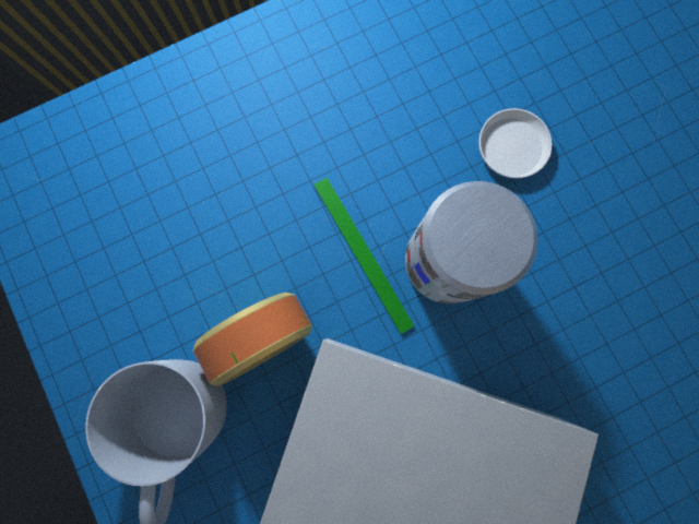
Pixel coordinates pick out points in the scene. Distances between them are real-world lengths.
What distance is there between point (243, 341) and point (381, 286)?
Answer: 135 mm
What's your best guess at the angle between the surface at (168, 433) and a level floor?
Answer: 0°
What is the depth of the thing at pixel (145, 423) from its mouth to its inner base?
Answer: 63 mm
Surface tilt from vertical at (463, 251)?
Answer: 90°
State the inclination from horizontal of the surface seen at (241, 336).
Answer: 1°
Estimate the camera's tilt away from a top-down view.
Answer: 8°
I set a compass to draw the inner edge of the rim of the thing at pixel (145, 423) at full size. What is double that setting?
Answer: 80 mm
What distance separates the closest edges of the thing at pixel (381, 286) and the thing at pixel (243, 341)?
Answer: 66 mm
